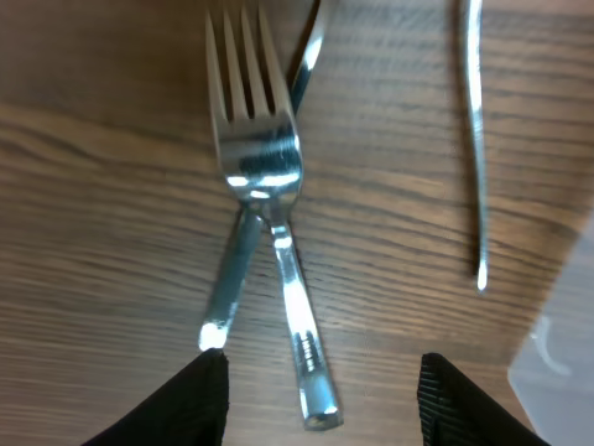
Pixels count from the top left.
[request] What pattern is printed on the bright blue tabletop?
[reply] The tabletop isn't bright blue; it is brown with darker wood-grain streaks.
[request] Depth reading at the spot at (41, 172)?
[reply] roughly 14.7 cm
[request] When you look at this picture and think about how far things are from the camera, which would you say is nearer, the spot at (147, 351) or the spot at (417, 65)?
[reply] the spot at (417, 65)
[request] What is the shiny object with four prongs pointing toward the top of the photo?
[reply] It is a metal fork.
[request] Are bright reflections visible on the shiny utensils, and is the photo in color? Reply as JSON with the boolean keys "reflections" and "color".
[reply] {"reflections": true, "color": true}
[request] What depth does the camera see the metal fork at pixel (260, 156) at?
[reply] roughly 13.0 cm
